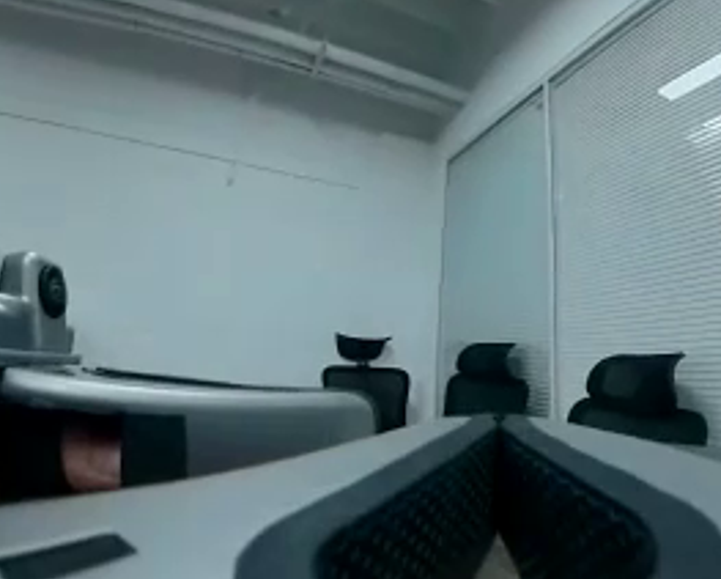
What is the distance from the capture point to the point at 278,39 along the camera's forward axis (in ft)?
7.047

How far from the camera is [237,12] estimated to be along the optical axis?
240.1cm

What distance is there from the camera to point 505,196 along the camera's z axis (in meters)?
1.876

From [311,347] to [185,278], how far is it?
2.626 feet

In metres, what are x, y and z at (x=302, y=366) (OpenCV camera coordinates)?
(-0.333, 0.436, 2.484)

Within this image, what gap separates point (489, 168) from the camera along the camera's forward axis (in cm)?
205.4

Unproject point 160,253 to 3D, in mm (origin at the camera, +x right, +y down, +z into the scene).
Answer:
(-1140, -174, 2412)

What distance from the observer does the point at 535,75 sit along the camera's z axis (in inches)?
65.89

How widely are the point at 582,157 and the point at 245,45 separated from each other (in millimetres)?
1956

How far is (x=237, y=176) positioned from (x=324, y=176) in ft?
1.758

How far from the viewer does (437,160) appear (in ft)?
8.951

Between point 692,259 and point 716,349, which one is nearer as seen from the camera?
point 716,349

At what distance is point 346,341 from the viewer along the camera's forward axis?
2519 millimetres

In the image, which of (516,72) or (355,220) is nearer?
(516,72)

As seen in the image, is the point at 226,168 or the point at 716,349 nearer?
the point at 716,349

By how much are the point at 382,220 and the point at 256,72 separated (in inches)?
52.45

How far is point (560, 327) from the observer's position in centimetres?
143.1

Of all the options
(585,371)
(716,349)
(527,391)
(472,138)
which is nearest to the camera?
(716,349)

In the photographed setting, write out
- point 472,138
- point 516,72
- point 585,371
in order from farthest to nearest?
point 472,138 > point 516,72 > point 585,371

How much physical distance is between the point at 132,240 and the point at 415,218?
1696mm

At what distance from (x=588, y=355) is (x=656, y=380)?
0.430 metres

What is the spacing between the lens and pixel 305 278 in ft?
8.361

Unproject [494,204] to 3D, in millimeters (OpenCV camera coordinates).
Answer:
(659, -423, 1969)
